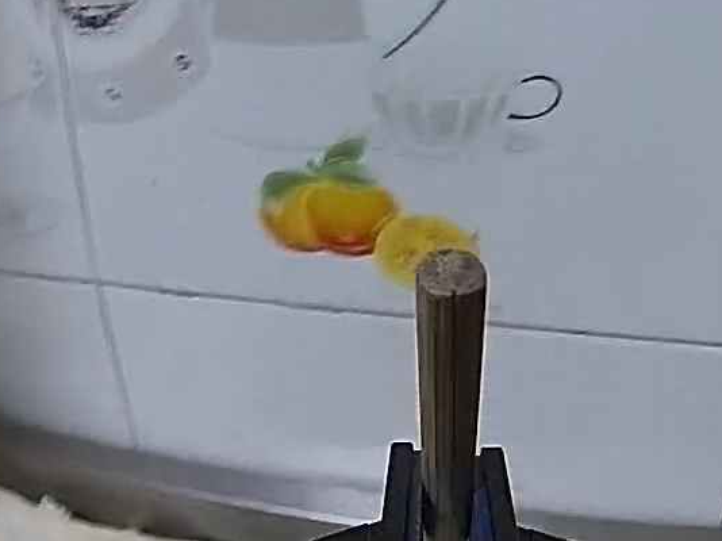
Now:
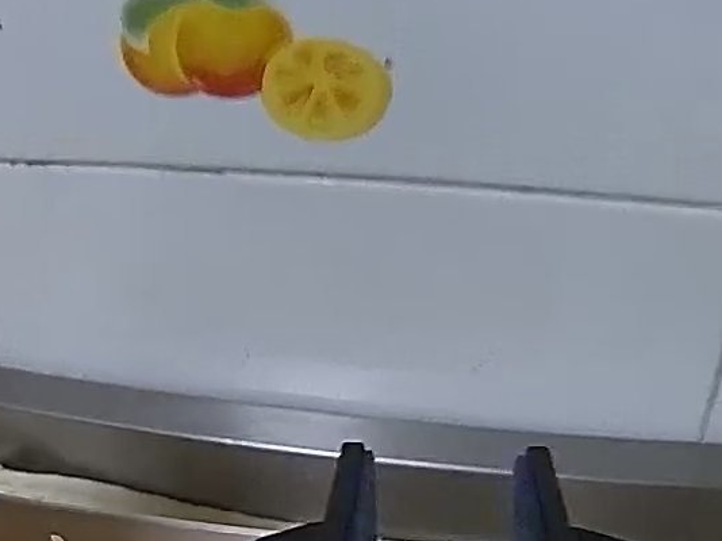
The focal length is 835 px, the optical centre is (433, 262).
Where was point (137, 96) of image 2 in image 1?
[273, 250]
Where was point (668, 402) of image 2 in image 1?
[695, 496]
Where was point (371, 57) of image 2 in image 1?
[462, 230]
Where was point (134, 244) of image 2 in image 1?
[265, 361]
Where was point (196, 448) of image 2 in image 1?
[311, 524]
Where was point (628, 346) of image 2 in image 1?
[662, 451]
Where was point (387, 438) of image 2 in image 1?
hidden
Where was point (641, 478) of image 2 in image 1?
out of view
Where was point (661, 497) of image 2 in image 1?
out of view
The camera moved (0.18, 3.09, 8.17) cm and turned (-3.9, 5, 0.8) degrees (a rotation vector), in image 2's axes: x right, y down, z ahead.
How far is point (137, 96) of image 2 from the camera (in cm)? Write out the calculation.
Same point in image 1: (273, 250)
Lens distortion: too large to triangulate
Depth ≈ 29.0 cm
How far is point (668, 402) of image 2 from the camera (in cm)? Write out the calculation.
Same point in image 1: (695, 496)
Lens distortion: too large to triangulate
Depth ≈ 33.0 cm
